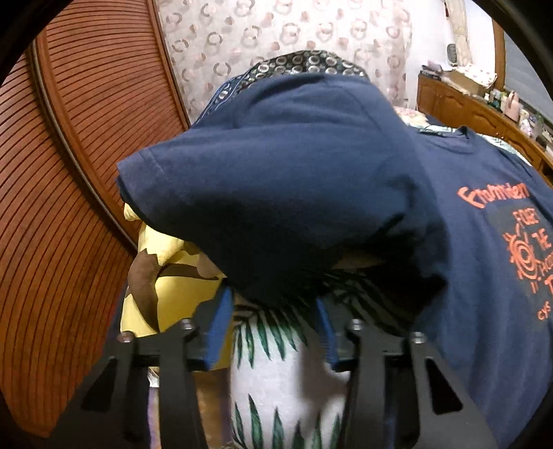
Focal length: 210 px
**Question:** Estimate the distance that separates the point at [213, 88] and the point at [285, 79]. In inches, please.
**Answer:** Roughly 75 inches

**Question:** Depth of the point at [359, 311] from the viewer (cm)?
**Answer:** Roughly 11 centimetres

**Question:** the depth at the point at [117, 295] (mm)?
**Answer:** Roughly 482 millimetres

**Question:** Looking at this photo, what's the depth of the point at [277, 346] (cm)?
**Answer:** Roughly 11 centimetres

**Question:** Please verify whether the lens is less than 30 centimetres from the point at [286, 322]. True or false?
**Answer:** True

